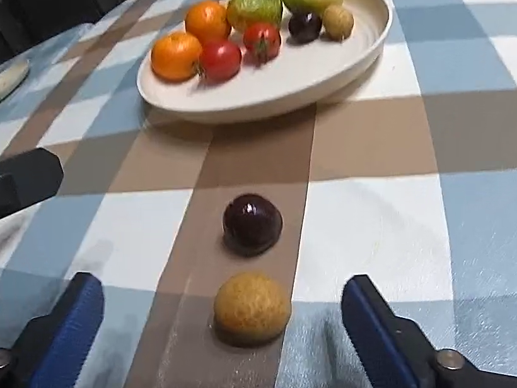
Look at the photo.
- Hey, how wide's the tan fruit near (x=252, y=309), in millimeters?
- The real-world width of the tan fruit near (x=252, y=309) is close to 28 mm.
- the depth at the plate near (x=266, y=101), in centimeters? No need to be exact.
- From the lens, the plate near (x=266, y=101) is about 20 cm away.
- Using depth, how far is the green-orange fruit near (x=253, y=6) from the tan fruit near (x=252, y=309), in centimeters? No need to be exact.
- The direct distance between the green-orange fruit near (x=253, y=6) and the tan fruit near (x=252, y=309) works out to 24 cm.
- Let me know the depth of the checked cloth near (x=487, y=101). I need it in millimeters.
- Relative to the camera, the checked cloth near (x=487, y=101) sits at a depth of 179 mm.
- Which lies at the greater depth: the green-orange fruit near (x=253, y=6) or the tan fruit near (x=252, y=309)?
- When the green-orange fruit near (x=253, y=6) and the tan fruit near (x=252, y=309) are compared by camera distance, the farther is the green-orange fruit.
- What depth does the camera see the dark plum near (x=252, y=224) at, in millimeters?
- The z-distance from the camera to the dark plum near (x=252, y=224) is 163 mm.
